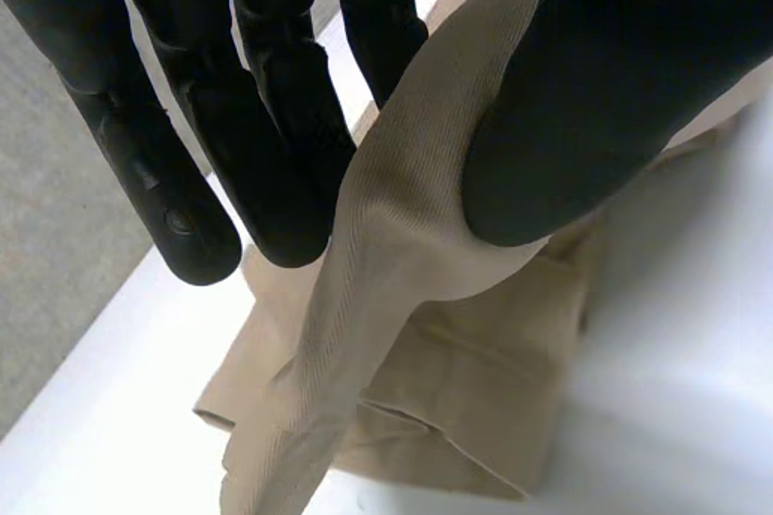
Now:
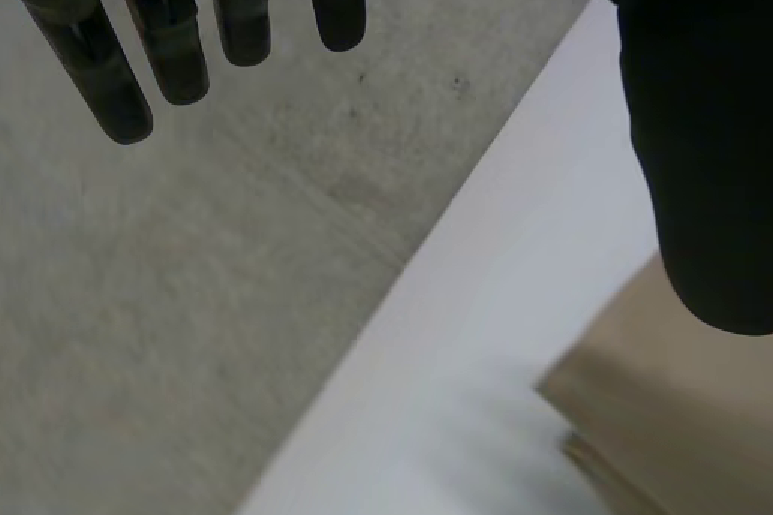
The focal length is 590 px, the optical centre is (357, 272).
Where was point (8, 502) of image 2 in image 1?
out of view
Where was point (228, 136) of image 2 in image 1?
[0, 57]
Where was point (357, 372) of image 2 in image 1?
[134, 296]
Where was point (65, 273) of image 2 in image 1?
out of view
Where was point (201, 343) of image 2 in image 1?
out of view
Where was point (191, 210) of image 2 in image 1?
out of view
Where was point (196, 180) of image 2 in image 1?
out of view
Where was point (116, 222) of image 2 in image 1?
out of view
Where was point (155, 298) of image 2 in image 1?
out of view
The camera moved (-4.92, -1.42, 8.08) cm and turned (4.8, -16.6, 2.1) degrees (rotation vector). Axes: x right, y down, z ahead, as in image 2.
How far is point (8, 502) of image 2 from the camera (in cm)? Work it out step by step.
In image 1: out of view, so can't triangulate
Depth by eye ≈ 55.6 cm
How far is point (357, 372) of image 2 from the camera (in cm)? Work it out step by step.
In image 1: (134, 296)
Lens distortion: small
Corrected for the turn = (134, 296) rotated by (-4.8, 16.6, -2.1) degrees = (316, 348)
Disparity in x = 316 − 357 = -41 px
Pixels from centre = 316 − 357 = -41 px
Depth = (focal length × move right − pixels from centre × move ahead) / disparity = (590 × (-4.92) − (-41) × 8.08) / (-41) = (-2902.8 − (-331.28)) / (-41) = -2571.52 / (-41) = 62.7 cm
